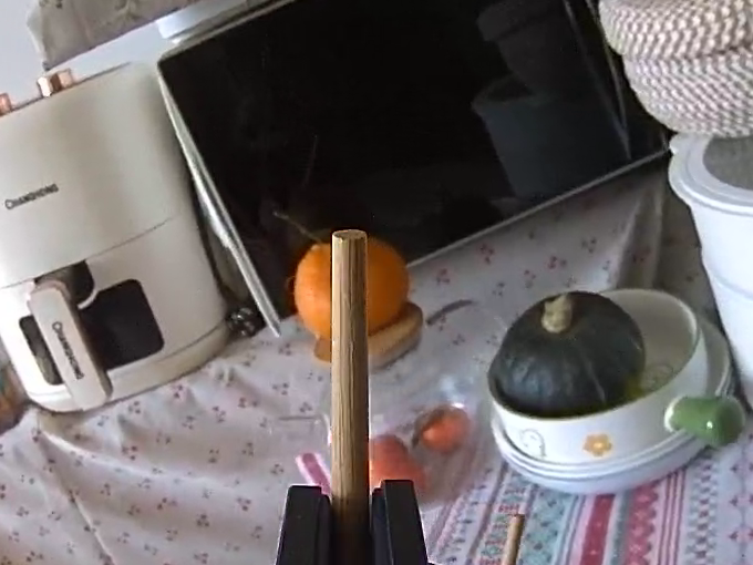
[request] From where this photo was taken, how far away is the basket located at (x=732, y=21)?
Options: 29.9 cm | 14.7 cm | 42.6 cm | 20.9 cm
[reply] 42.6 cm
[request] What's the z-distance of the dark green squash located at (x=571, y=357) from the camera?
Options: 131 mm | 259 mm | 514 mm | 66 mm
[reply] 514 mm
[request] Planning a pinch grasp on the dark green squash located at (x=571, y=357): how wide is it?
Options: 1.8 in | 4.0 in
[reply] 4.0 in
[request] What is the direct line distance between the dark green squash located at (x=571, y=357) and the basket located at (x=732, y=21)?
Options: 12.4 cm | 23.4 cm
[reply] 23.4 cm
